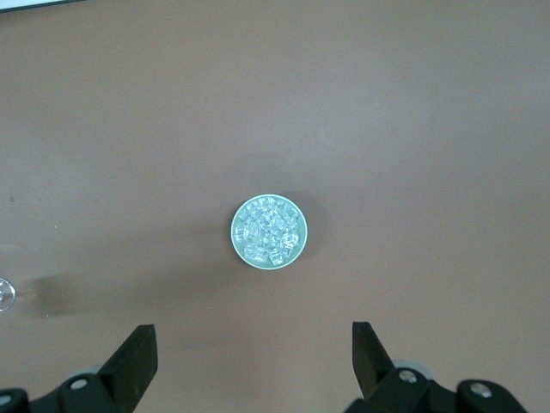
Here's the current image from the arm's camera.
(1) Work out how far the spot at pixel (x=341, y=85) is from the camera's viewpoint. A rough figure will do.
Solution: Somewhere near 61 cm.
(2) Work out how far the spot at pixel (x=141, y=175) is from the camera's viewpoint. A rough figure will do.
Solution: Somewhere near 62 cm.
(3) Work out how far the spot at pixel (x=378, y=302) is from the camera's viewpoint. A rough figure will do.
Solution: Somewhere near 66 cm.
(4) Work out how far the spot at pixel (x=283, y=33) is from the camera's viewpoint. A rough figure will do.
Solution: Somewhere near 60 cm.
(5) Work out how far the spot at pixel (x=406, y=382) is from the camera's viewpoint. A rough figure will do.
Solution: Somewhere near 10 cm.
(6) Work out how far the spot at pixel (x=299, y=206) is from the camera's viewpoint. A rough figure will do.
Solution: Somewhere near 64 cm.
